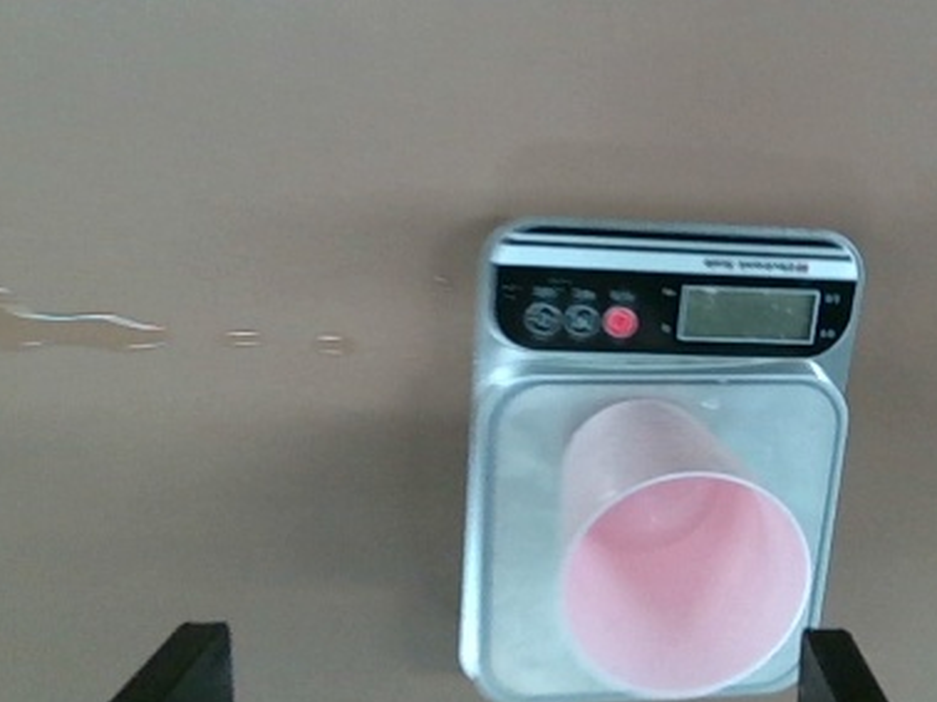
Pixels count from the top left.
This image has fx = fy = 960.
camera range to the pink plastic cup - 364 mm
